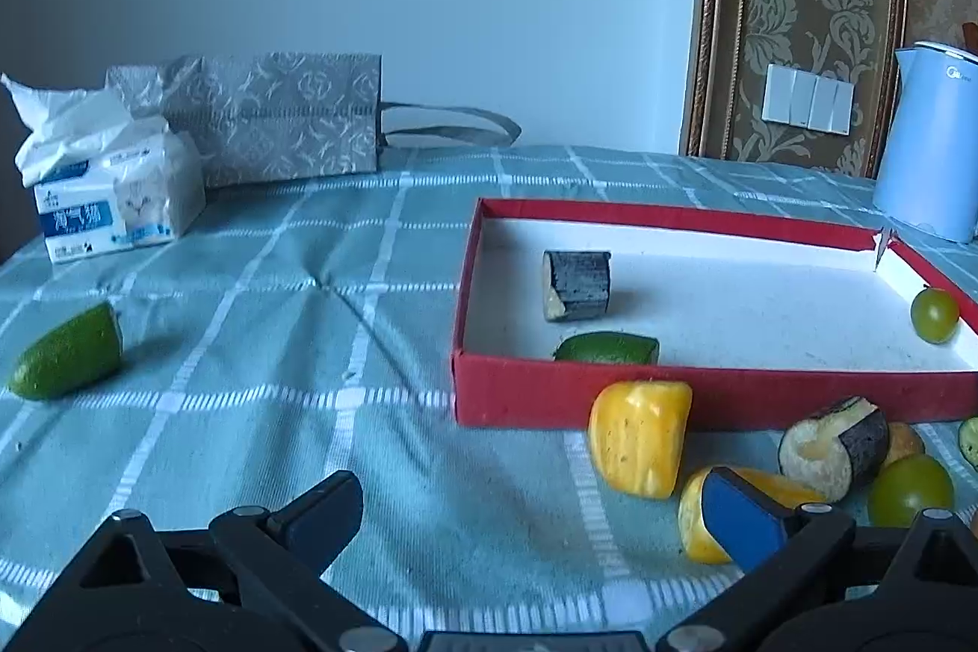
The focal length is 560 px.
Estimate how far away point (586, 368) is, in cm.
19.8
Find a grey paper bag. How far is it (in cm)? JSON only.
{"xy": [270, 117], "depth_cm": 45.5}
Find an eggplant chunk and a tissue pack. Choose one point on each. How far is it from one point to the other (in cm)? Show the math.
Eggplant chunk: pixel (577, 285), depth: about 26.8 cm
Tissue pack: pixel (110, 197), depth: about 32.2 cm
Gap across the image: about 34.9 cm
Depth gap = 32.2 - 26.8 = 5.4 cm
Distance = sqrt(gap across the image^2 + depth gap^2) = sqrt(34.9^2 + 5.4^2) = 35.3 cm
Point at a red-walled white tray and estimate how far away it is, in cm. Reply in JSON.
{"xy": [718, 387], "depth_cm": 20.4}
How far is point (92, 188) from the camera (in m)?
0.315
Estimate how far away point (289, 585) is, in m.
0.070
